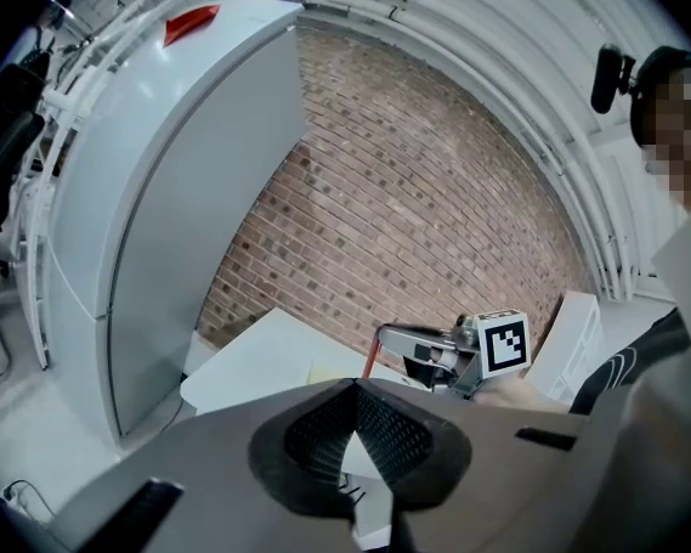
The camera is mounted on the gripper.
The distance between the lens and point <270, 289> is 81.8 cm.
The distance between the lens and point <260, 263> is 80.6 cm.
The Euclidean distance from point <262, 260> to point <216, 325> measures 41.7 cm.
Measured in 3D, the distance from point <233, 250> to point <343, 197> is 56.2 cm.
Point <260, 263> lies at a distance from point <270, 289> of about 13.0 cm.
The range from the camera to point <216, 325> is 81.2 cm.
